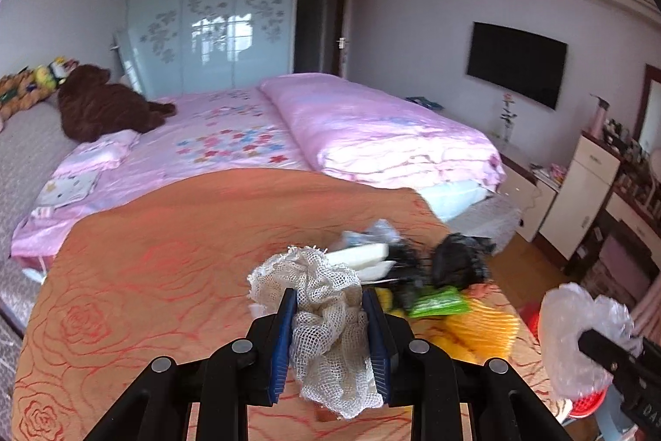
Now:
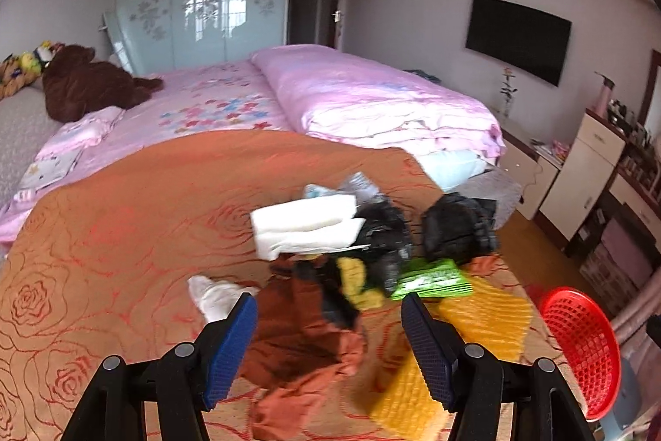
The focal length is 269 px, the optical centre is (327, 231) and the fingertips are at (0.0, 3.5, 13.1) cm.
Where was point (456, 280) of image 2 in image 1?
[457, 302]
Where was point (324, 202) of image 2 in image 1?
[363, 249]
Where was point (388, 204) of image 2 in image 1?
[407, 246]
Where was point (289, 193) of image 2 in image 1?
[322, 233]
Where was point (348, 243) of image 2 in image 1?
[379, 278]
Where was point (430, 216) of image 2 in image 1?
[438, 252]
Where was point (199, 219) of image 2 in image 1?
[249, 254]
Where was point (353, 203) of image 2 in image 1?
[383, 249]
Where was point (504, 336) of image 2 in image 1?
[495, 343]
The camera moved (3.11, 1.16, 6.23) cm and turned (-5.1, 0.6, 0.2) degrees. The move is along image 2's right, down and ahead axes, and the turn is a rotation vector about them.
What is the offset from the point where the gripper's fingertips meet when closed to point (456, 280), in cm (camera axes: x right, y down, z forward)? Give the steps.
Same point in image 1: (457, 302)
Lens distortion: too large to triangulate
Depth ≈ 17.8 cm
Right of the camera ≈ 9.4 cm
Down from the camera ≈ 3.6 cm
Offset = (right, down, depth) − fingertips = (9.4, 3.6, 17.8) − (0.0, 3.5, 13.1) = (9.4, 0.1, 4.7) cm
Between the fingers? no
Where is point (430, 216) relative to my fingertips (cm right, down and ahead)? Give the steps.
Same point in image 1: (438, 252)
Lens distortion: too large to triangulate
Depth ≈ 21.8 cm
Right of the camera ≈ 8.8 cm
Down from the camera ≈ -1.3 cm
Offset = (right, down, depth) − fingertips = (8.8, -1.3, 21.8) − (0.0, 3.5, 13.1) = (8.8, -4.8, 8.7) cm
Between the fingers? no
